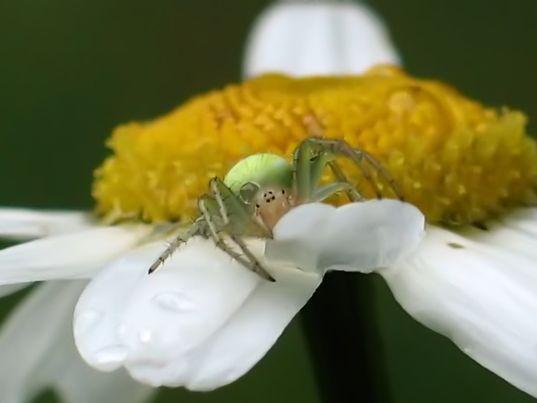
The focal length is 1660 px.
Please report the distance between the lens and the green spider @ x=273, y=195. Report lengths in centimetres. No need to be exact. 5 cm
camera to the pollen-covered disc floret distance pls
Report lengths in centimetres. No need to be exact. 5 cm
